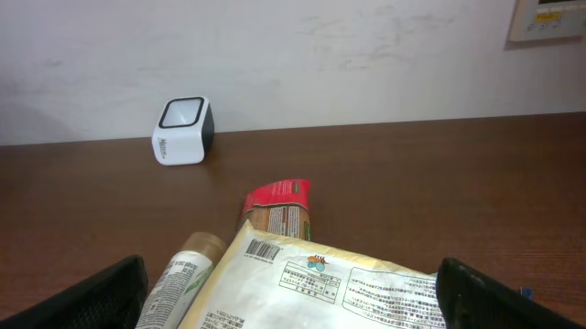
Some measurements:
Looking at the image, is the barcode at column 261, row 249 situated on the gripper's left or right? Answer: left
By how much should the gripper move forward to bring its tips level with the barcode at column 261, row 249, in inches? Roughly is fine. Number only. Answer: 5
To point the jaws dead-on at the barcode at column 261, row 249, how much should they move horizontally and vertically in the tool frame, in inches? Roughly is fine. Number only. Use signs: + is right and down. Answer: -1, 4
